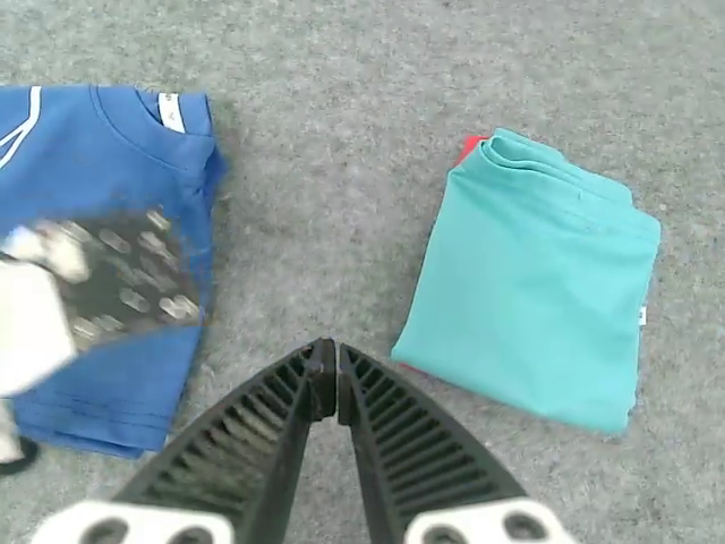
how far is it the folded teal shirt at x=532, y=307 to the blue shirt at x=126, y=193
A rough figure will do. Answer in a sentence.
It comes to 246 millimeters.
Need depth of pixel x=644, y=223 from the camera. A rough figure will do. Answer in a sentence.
Its depth is about 324 millimeters.
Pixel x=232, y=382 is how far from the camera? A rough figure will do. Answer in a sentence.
I'd estimate 300 millimeters.
